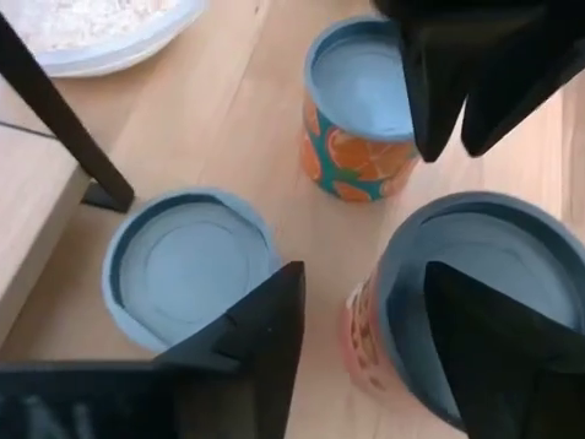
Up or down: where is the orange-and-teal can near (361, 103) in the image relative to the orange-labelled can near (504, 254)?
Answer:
up
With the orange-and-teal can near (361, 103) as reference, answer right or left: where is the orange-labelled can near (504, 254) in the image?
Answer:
right
